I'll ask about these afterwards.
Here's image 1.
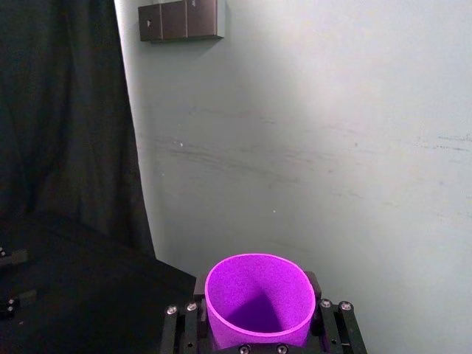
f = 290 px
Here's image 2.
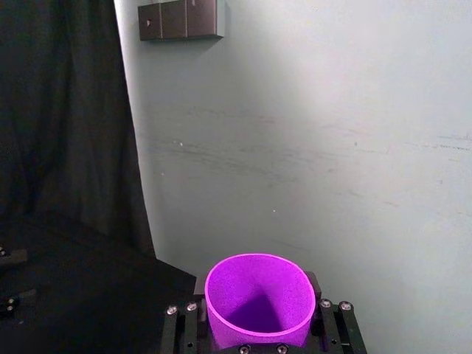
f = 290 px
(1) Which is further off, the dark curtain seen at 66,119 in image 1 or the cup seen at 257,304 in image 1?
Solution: the dark curtain
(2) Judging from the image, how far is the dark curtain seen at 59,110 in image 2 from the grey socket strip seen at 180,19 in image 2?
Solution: 42.2 centimetres
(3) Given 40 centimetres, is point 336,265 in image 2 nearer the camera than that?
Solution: no
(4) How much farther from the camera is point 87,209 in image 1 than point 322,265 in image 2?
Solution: 18.0 centimetres
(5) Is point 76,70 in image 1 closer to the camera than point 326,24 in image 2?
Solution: no
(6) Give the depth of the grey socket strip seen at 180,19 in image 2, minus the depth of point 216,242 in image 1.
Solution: -18.2 centimetres
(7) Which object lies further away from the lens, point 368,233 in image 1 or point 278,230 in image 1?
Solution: point 278,230 in image 1
